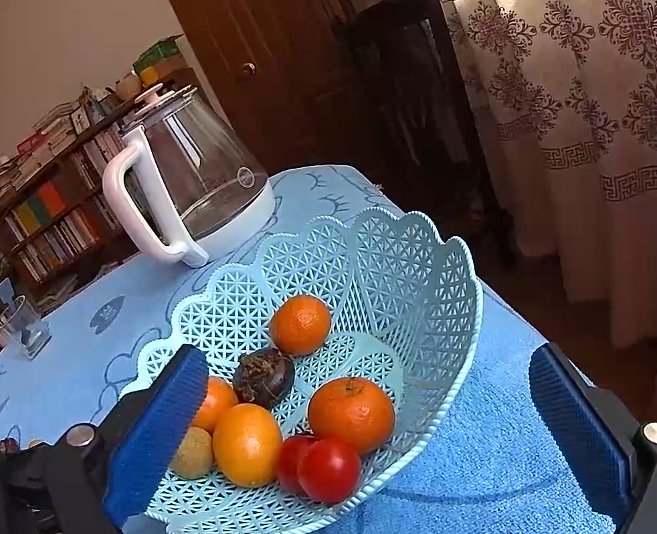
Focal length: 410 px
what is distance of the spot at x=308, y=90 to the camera 6.2 feet
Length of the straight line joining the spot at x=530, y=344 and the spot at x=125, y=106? 6.6 feet
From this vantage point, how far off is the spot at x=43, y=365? 1.5 feet
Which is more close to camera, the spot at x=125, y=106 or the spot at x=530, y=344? the spot at x=530, y=344
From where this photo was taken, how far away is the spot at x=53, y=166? 6.0 feet
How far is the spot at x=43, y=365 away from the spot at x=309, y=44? 6.0 feet
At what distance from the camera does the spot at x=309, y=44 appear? 5.8 feet
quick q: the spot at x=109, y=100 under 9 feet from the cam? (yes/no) yes
